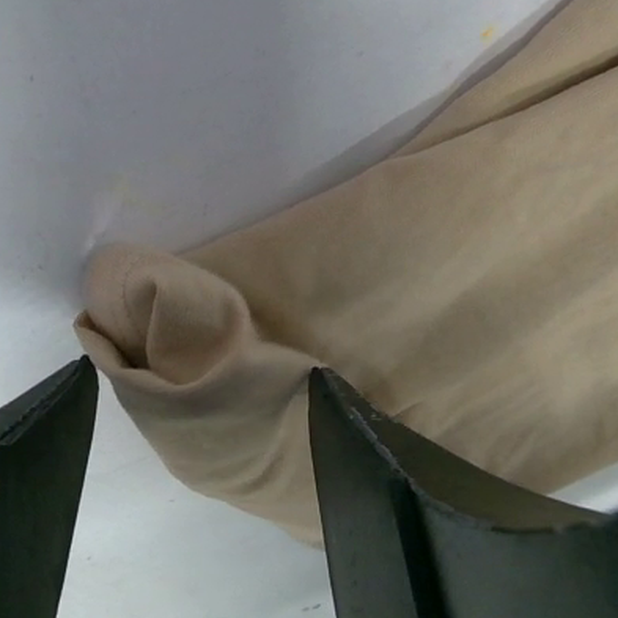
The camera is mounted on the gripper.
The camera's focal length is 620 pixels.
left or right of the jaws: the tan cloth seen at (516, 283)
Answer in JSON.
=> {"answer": "right"}
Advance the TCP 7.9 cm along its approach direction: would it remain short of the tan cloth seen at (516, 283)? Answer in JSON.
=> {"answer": false}
